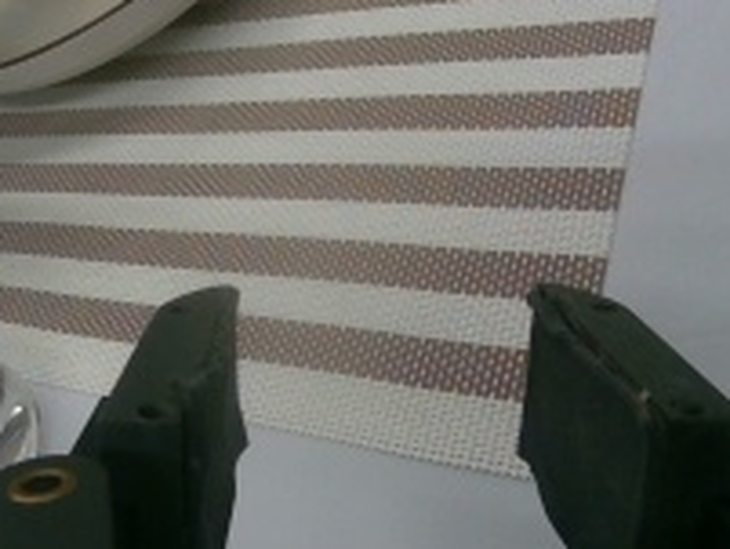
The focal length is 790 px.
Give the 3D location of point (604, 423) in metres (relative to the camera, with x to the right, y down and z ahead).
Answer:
(0.024, 0.015, 0.080)

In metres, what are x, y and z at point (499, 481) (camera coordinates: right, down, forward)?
(0.025, 0.039, 0.149)

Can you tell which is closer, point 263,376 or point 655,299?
point 655,299

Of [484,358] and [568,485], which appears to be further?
[484,358]

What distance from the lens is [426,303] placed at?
0.174 metres

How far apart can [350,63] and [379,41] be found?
0.40 inches

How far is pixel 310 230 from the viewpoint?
0.643ft

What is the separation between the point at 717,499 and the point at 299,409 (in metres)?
0.109

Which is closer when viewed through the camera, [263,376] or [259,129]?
[263,376]

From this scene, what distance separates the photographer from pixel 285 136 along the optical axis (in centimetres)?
21.7

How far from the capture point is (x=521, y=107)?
7.64 inches

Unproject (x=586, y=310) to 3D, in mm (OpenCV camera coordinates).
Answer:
(25, 4, 93)

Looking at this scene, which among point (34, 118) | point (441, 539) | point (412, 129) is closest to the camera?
point (441, 539)

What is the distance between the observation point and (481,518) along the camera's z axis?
146 mm

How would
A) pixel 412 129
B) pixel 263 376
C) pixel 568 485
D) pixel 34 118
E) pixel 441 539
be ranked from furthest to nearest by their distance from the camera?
pixel 34 118, pixel 412 129, pixel 263 376, pixel 441 539, pixel 568 485

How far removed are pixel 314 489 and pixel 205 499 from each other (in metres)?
0.086

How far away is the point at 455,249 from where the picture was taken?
179 millimetres

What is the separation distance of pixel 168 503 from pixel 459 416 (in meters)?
0.093

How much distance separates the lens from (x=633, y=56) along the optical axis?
0.190 meters

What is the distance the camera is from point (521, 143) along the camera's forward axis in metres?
0.188

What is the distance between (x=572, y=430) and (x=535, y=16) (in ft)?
0.485

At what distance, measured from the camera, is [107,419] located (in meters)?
0.073

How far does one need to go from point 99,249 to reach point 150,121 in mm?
46
